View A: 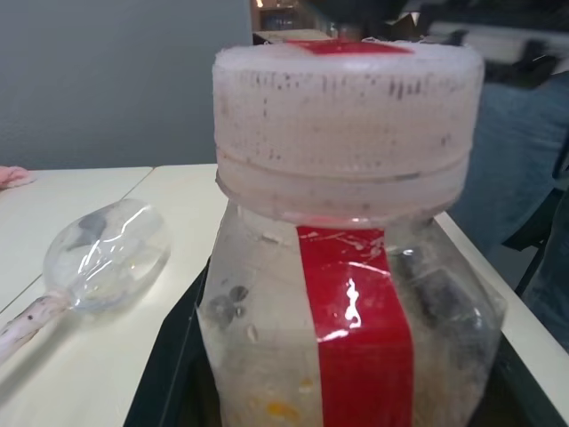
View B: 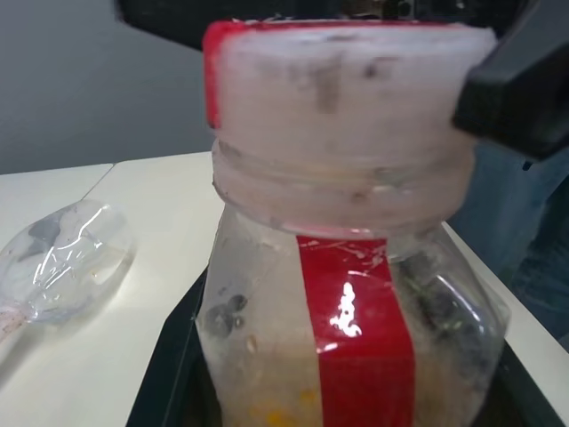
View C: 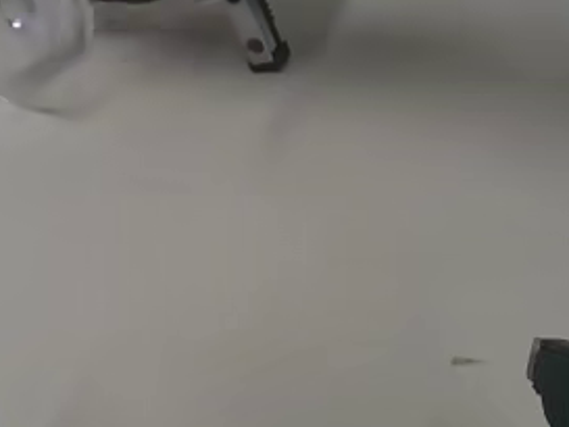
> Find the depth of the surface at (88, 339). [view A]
0.245 metres
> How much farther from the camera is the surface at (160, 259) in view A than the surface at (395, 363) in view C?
0.147 metres
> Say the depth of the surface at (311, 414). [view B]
0.057 metres
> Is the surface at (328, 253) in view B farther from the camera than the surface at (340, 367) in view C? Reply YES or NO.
NO
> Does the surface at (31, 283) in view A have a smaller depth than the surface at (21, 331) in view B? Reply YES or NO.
NO
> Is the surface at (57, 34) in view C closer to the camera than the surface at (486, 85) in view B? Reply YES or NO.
NO
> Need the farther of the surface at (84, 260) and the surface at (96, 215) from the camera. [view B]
The surface at (96, 215)
